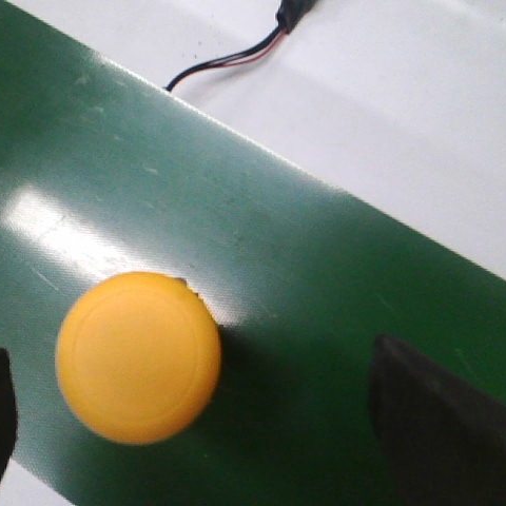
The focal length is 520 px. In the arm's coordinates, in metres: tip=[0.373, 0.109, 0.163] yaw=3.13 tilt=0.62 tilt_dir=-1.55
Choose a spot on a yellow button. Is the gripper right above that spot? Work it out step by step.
Yellow button: at (139, 345)
Spot straight below the gripper: (199, 383)
Error right in the image ≈ -0.013 m
Error up in the image ≈ 0.009 m
Image right, in the arm's axes = (cos(yaw), sin(yaw)) = (cos(3.13), sin(3.13)) = (-1.000, 0.012)
Image up, in the arm's axes = (-sin(yaw), cos(yaw)) = (-0.012, -1.000)
Move = error right · image right + error up · image up = -0.013 · (-1.000, 0.012) + 0.009 · (-0.012, -1.000) = (0.013, -0.009) m
Goal = tip + move = (0.373, 0.109) + (0.013, -0.009) = (0.386, 0.100) m
Distance to move = √(0.013² + (-0.009)²) = 0.016 m
Lined up (within 0.02 m)? 0.016 < 0.02, so yes
